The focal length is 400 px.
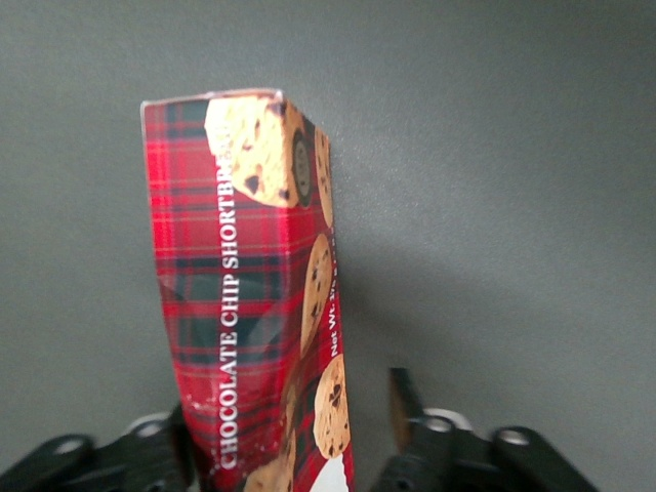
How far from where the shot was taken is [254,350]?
8.9cm

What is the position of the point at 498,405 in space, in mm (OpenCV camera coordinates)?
(66, 61, 157)

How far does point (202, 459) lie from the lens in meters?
0.094

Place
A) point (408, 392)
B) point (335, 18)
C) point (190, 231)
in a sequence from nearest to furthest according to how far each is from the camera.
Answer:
point (190, 231) < point (408, 392) < point (335, 18)

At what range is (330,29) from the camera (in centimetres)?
15.2

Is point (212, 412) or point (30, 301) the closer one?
point (212, 412)

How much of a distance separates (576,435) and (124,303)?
0.189 metres

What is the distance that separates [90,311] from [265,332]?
11.4cm

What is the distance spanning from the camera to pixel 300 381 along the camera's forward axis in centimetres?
10.7

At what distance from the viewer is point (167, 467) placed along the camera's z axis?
8.8cm

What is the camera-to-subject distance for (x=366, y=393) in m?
0.160

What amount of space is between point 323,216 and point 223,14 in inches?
3.76

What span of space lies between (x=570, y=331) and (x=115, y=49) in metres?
0.211

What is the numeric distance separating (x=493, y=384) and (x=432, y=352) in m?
0.027

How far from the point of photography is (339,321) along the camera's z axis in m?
0.155

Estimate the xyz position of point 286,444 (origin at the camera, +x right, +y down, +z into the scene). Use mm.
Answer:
(-11, 48, 99)

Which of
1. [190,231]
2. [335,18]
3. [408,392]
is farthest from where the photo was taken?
[335,18]

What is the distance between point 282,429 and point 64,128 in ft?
0.491

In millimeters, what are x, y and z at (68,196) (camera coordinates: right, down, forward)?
(-108, -23, 162)

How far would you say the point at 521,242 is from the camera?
0.153 meters

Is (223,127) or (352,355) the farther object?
(352,355)

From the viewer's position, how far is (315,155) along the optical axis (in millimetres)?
115

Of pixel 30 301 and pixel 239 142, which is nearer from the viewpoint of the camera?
pixel 239 142
